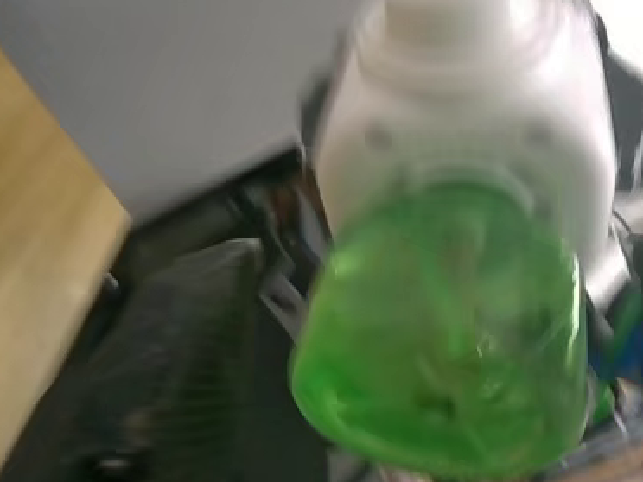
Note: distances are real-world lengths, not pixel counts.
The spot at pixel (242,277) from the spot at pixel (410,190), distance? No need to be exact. Approx. 3 centimetres.
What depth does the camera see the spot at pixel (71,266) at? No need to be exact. Approx. 45 centimetres.
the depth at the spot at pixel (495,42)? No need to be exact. Approx. 10 centimetres.
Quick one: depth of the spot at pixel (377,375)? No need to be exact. Approx. 9 centimetres.
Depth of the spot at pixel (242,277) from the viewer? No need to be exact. Approx. 10 centimetres.
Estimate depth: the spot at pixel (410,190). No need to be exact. Approx. 10 centimetres.
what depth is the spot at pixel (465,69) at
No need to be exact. Approx. 10 centimetres.
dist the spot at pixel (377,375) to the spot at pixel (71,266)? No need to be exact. Approx. 39 centimetres.
